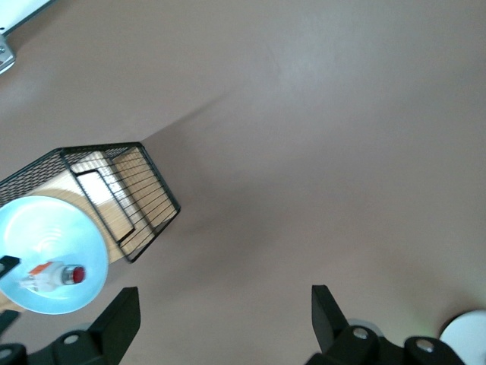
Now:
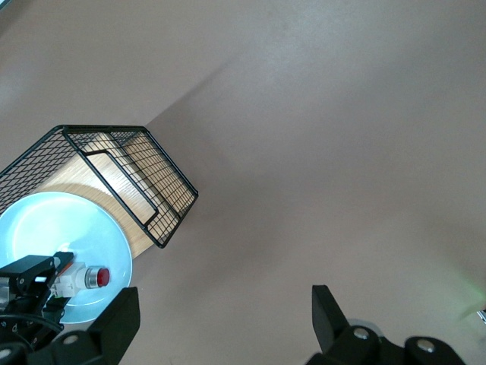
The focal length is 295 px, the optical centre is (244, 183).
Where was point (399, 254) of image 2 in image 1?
[359, 291]
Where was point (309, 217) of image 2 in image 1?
[279, 245]
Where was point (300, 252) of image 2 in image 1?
[267, 276]
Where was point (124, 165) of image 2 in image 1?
[111, 183]
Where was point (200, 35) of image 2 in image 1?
[201, 68]
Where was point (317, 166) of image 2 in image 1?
[293, 199]
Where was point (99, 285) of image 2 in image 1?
[74, 282]
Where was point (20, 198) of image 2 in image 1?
[16, 198]
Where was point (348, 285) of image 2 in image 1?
[308, 313]
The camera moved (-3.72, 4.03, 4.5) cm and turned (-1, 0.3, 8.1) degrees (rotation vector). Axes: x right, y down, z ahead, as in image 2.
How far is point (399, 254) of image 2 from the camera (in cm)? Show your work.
In image 1: (359, 291)
Lens distortion: small
With the camera's turn undone = (359, 291) rotated by (1, -0.3, -8.1) degrees = (370, 268)
Disparity in x = 370 − 399 = -29 px
Pixels from centre = 370 − 244 = 126 px
Depth = (focal length × move right − pixels from centre × move ahead) / disparity = (295 × (-3.72) − 126 × 4.5) / (-29) = (-1097.4 − 567) / (-29) = -1664.4 / (-29) = 57.4 cm
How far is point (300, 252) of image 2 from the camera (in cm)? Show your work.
In image 1: (267, 276)
Lens distortion: small
With the camera's turn undone = (267, 276) rotated by (1, -0.3, -8.1) degrees = (278, 266)
Disparity in x = 278 − 300 = -22 px
Pixels from centre = 278 − 244 = 34 px
Depth = (focal length × move right − pixels from centre × move ahead) / disparity = (295 × (-3.72) − 34 × 4.5) / (-22) = (-1097.4 − 153) / (-22) = -1250.4 / (-22) = 56.8 cm
